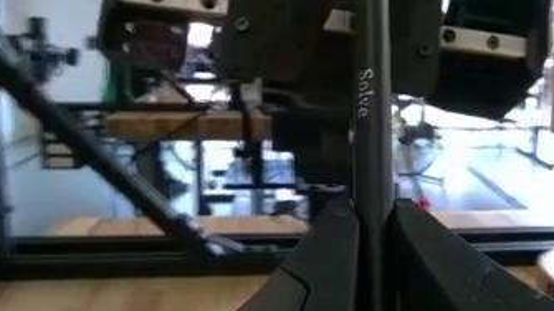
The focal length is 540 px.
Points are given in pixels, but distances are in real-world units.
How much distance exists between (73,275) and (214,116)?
3.468 ft

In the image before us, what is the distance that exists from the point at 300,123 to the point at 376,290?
0.217 m

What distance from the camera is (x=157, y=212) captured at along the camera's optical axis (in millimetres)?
578

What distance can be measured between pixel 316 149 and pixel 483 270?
25.0 centimetres

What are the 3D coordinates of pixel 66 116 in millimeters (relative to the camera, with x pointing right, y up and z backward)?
(-208, 40, -558)

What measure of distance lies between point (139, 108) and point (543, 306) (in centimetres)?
170.8

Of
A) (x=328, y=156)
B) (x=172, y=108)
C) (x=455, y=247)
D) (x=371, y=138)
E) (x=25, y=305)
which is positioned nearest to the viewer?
(x=455, y=247)

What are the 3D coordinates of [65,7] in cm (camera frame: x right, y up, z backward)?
(-141.9, 100.5, -373.6)

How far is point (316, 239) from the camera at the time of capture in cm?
8.5

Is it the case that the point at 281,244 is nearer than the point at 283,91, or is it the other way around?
the point at 283,91

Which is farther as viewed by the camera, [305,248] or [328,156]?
[328,156]

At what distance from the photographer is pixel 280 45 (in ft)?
0.631

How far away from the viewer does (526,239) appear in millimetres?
627

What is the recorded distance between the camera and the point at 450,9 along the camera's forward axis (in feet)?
0.751

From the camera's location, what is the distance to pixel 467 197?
11.158 feet

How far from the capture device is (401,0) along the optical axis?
0.590ft

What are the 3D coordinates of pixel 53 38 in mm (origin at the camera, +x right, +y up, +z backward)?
(-726, 385, -1821)

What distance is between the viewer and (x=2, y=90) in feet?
1.791

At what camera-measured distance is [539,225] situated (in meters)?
0.653

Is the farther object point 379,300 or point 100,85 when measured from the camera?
point 100,85

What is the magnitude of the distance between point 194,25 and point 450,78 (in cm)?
11.2

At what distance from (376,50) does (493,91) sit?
0.142 metres

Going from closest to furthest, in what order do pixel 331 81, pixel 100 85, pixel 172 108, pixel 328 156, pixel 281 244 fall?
pixel 331 81
pixel 328 156
pixel 281 244
pixel 172 108
pixel 100 85
